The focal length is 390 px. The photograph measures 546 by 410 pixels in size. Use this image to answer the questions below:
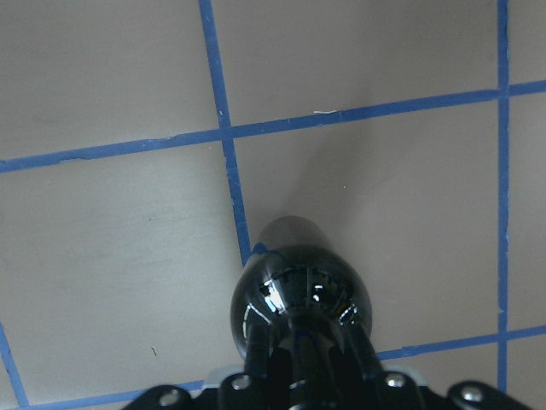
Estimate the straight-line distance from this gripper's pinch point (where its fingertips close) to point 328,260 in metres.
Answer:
0.046

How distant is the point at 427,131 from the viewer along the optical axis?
1.128 feet

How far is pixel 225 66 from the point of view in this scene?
32.3 centimetres

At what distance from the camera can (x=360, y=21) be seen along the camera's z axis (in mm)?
320

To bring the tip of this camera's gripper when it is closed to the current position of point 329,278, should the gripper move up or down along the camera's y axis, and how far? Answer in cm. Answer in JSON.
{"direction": "up", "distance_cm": 2.4}

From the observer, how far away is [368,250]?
36.7 cm

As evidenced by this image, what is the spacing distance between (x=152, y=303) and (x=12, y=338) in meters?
0.137

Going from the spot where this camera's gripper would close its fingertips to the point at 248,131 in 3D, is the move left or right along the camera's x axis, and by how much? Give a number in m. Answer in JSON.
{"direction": "left", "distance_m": 0.036}

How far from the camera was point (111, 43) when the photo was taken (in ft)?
1.032

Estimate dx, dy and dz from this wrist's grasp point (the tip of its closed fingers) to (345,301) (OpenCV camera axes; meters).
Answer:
(0.020, -0.013, 0.022)

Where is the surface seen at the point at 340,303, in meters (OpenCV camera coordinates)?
(0.029, 0.045, 0.180)

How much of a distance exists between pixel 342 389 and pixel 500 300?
1.084ft

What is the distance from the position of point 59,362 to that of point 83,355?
0.080 feet

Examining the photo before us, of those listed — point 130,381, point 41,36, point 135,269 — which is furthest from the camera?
point 130,381

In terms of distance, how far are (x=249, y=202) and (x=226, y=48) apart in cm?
13.0

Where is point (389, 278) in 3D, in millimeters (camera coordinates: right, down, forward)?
(107, 71, 375)

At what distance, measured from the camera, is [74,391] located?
15.23 inches

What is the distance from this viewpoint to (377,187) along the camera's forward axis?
1.160 ft

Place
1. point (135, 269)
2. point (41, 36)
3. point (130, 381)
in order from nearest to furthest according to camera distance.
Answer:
point (41, 36) < point (135, 269) < point (130, 381)

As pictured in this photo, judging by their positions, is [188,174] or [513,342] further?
[513,342]

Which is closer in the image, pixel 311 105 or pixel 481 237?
pixel 311 105

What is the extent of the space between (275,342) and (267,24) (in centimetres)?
25.9

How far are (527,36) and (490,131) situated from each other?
82 millimetres

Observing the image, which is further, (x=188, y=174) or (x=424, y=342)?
(x=424, y=342)

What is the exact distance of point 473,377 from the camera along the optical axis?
0.405m

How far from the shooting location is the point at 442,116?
341mm

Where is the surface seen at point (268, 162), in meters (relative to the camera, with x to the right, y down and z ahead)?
(-0.007, -0.036, 0.344)
